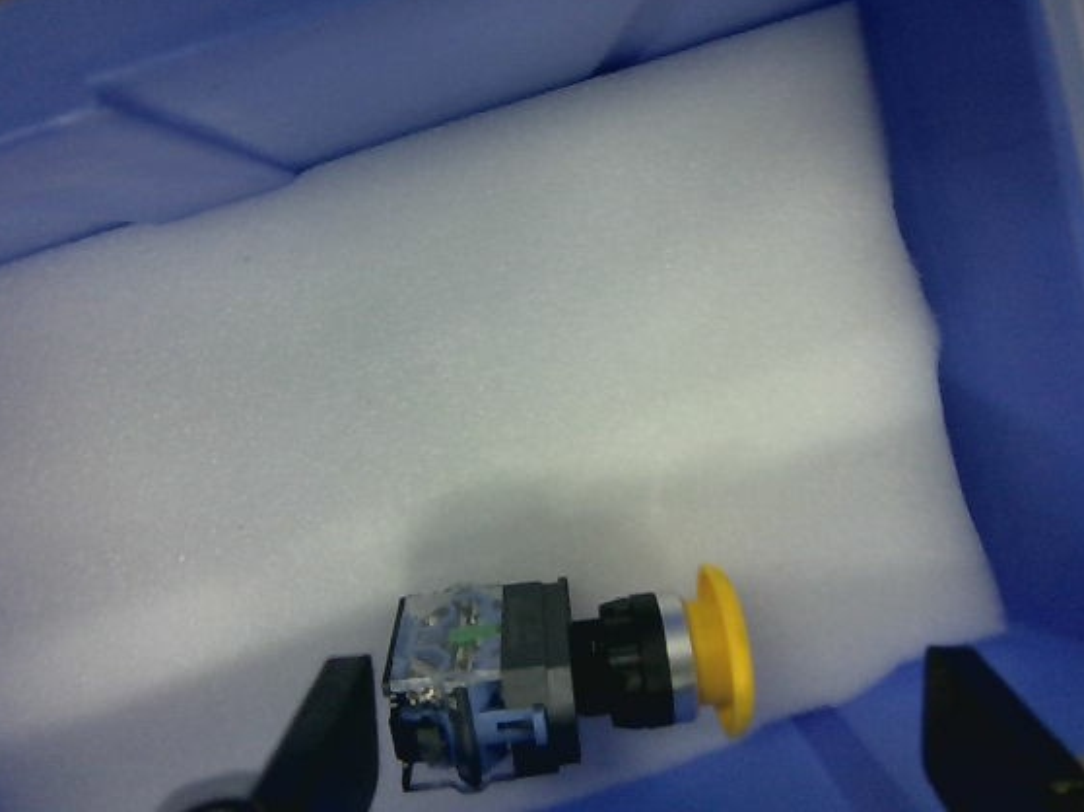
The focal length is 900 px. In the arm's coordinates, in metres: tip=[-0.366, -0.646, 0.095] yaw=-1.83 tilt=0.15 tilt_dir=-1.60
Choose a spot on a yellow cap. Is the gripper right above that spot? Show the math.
Yellow cap: pixel (713, 616)
Where the gripper would land: (612, 608)
Offset right in the picture ≈ 0.020 m
Offset up in the picture ≈ -0.001 m
Picture right, in the arm's axes = (cos(yaw), sin(yaw)) = (cos(-1.83), sin(-1.83)) = (-0.256, -0.967)
Picture up, in the arm's axes = (-sin(yaw), cos(yaw)) = (0.967, -0.256)
Move = offset right × picture right + offset up × picture up = 0.020 × (-0.256, -0.967) + (-0.001) × (0.967, -0.256) = (-0.006, -0.019) m
Target = tip + move = (-0.366, -0.646) + (-0.006, -0.019) = (-0.372, -0.665) m
Length of the move = √((-0.006)² + (-0.019)²) = 0.01992 m
Lined up (within 0.02 m)? 0.01992 < 0.02, so yes
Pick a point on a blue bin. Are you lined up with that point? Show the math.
Blue bin: pixel (247, 55)
Where the gripper would land: (612, 608)
Offset right in the picture ≈ -0.054 m
Offset up in the picture ≈ 0.097 m
Picture right, in the arm's axes = (cos(yaw), sin(yaw)) = (cos(-1.83), sin(-1.83)) = (-0.256, -0.967)
Picture up, in the arm's axes = (-sin(yaw), cos(yaw)) = (0.967, -0.256)
Move = offset right × picture right + offset up × picture up = -0.054 × (-0.256, -0.967) + 0.097 × (0.967, -0.256) = (0.108, 0.027) m
Target = tip + move = (-0.366, -0.646) + (0.108, 0.027) = (-0.258, -0.619) m
Length of the move = √(0.108² + 0.027²) = 0.111 m
Lined up (within 0.02 m)? 0.111 ≥ 0.02, so no
